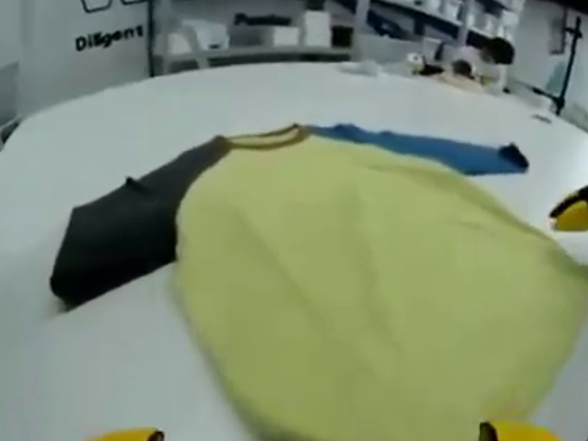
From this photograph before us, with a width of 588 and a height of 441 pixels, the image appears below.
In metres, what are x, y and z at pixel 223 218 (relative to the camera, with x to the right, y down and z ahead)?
(-0.058, -0.002, 0.270)

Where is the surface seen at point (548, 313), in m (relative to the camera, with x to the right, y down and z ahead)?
(0.209, 0.067, 0.208)

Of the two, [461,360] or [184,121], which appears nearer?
[461,360]

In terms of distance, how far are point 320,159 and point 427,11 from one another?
3.240 meters

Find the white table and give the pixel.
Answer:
(8, 372)

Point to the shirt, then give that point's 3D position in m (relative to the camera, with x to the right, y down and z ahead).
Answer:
(384, 294), at (0.063, 0.050, 0.220)

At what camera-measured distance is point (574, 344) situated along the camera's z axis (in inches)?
7.16

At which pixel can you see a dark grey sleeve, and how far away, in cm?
[118,234], 23.8 cm

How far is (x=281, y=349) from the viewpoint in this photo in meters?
0.178

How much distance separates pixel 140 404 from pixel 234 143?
0.331 meters

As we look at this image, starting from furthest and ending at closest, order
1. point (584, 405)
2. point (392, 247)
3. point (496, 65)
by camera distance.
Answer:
point (496, 65) → point (392, 247) → point (584, 405)

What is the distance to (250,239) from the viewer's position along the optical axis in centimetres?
25.2

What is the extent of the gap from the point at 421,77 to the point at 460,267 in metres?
1.216

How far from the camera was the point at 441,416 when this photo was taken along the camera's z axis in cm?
14.3

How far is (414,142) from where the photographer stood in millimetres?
486

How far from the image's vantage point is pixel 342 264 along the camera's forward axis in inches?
9.52

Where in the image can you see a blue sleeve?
[431,149]

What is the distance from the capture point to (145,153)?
41.1 centimetres

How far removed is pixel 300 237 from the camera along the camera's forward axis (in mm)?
263

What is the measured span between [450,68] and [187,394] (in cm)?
174.8

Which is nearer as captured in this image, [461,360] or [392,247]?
[461,360]
